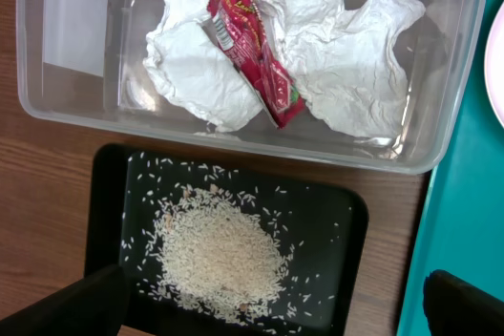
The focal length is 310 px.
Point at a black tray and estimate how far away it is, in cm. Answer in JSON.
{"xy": [322, 205], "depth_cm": 30.2}
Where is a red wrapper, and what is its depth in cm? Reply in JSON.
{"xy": [240, 28], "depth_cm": 26.9}
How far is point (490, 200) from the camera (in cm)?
27.0
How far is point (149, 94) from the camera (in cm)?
32.7
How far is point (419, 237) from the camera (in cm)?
27.7
